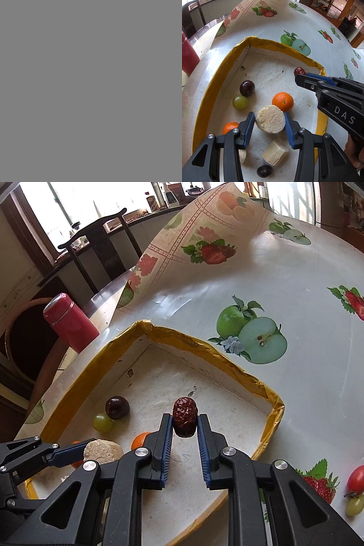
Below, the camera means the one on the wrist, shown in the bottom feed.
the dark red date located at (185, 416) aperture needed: 1.8 centimetres
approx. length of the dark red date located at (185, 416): 3.1 centimetres
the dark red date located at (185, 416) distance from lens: 11.9 centimetres
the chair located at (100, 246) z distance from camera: 71.9 centimetres
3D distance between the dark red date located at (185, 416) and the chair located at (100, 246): 110.9 centimetres
